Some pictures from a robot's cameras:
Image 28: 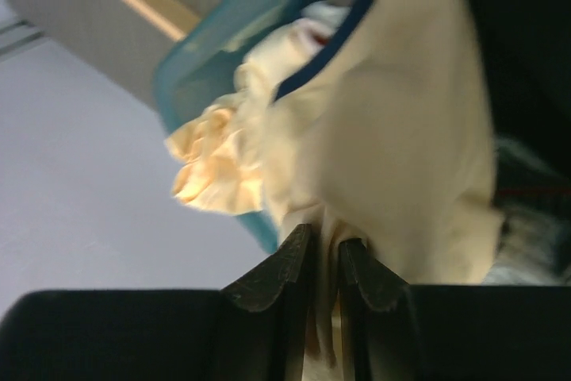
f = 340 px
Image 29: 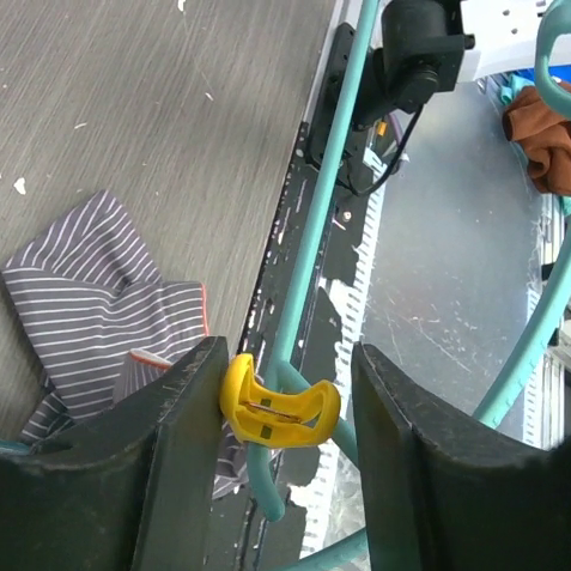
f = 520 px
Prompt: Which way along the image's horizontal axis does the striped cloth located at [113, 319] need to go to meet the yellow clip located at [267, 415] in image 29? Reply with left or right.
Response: right

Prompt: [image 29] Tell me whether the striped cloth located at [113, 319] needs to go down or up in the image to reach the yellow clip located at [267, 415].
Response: down

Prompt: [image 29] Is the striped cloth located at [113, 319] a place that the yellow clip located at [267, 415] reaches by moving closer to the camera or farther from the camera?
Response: farther

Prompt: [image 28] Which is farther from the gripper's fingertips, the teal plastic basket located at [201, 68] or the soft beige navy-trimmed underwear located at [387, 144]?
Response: teal plastic basket

